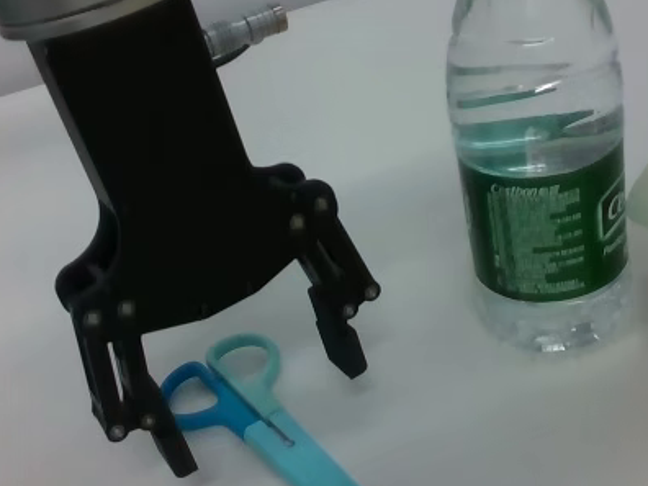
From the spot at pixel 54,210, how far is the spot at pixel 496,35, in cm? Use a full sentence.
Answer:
The Euclidean distance from the spot at pixel 54,210 to the spot at pixel 496,35 measures 32.3cm.
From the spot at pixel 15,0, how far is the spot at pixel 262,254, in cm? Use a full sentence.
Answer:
The Euclidean distance from the spot at pixel 15,0 to the spot at pixel 262,254 measures 10.4cm.
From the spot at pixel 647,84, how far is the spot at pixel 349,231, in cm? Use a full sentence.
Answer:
The Euclidean distance from the spot at pixel 647,84 to the spot at pixel 349,231 measures 19.5cm.
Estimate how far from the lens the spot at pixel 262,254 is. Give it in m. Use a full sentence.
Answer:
Relative to the camera, the spot at pixel 262,254 sits at a depth of 0.312m.
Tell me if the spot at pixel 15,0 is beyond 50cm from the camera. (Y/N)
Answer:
N
